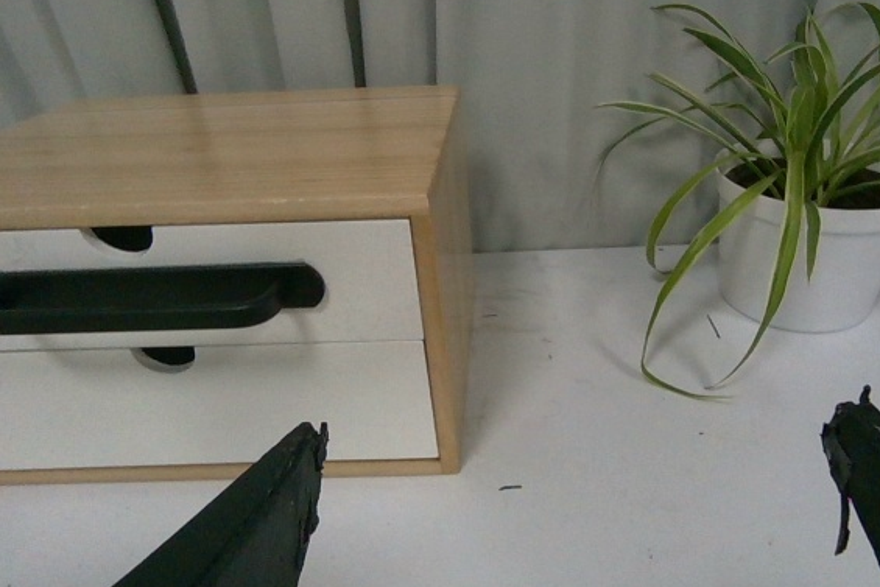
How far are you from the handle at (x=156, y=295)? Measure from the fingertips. about 305 mm
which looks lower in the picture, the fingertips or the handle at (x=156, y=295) the fingertips
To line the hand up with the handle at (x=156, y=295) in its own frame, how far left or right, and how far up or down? 195 mm to the left; 102 mm down
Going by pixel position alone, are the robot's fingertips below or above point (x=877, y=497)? above
